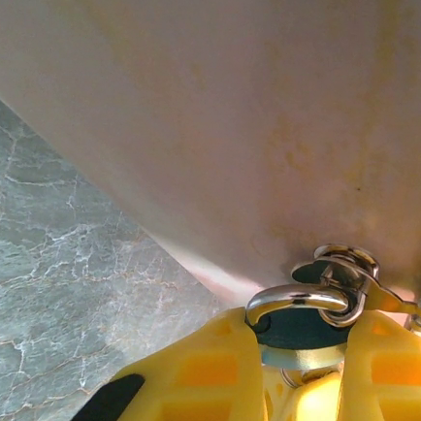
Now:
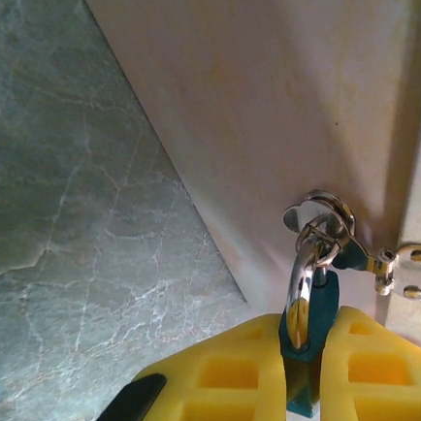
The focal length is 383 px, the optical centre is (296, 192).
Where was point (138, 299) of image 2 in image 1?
[56, 240]
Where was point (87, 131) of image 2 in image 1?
out of view
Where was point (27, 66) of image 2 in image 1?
out of view
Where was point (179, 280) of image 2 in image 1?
[103, 225]
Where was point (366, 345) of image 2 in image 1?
on the gripper
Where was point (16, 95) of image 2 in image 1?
out of view
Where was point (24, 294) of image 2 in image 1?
out of view
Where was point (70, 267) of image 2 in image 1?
out of view
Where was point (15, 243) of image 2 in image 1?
out of view
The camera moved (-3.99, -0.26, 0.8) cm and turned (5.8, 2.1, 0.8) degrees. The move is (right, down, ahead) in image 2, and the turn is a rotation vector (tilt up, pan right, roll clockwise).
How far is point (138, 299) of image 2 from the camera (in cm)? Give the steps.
Match in image 1: (56, 240)
Lens distortion: small
Corrected for the turn = (56, 240) rotated by (-5.8, -2.1, -0.8) degrees = (32, 285)
Parallax in x = 32 − 138 = -106 px
Pixels from centre = 32 − 296 = -264 px
Depth = (focal length × move right − pixels from centre × move ahead) / parallax = (383 × (-3.99) − (-264) × 0.8) / (-106) = (-1528.17 − (-211.2)) / (-106) = -1316.97 / (-106) = 12.4 cm
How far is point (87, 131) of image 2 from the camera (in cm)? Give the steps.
Match in image 1: out of view, so can't triangulate
Estimated depth ≈ 8.7 cm
